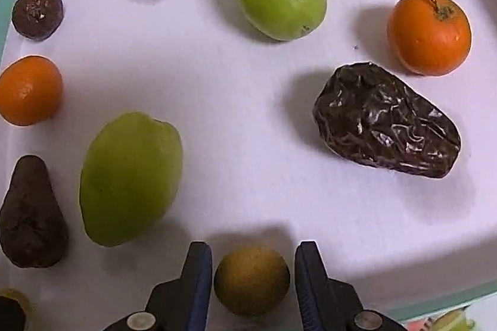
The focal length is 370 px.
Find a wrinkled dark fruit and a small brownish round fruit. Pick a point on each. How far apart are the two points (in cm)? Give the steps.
Wrinkled dark fruit: at (372, 119), depth: about 11.1 cm
Small brownish round fruit: at (252, 277), depth: about 11.6 cm
Offset in the image plane: about 6.4 cm
Depth offset = 11.6 - 11.1 = 0.5 cm
Distance = sqrt(offset in the image plane^2 + depth offset^2) = sqrt(6.4^2 + 0.5^2) = 6.4 cm
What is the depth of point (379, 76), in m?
0.12
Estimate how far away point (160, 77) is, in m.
0.17
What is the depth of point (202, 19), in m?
0.17
